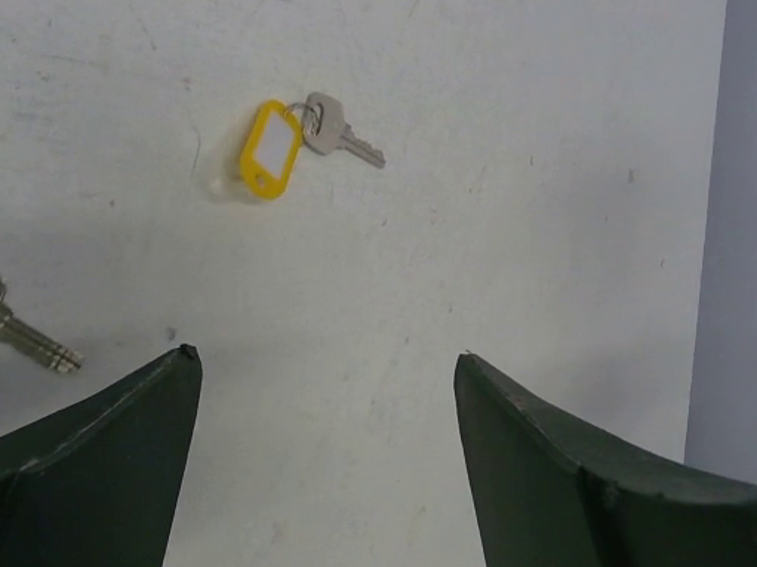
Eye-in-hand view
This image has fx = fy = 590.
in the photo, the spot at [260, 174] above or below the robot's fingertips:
above
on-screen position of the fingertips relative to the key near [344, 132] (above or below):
below
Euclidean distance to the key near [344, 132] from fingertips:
14.5 centimeters
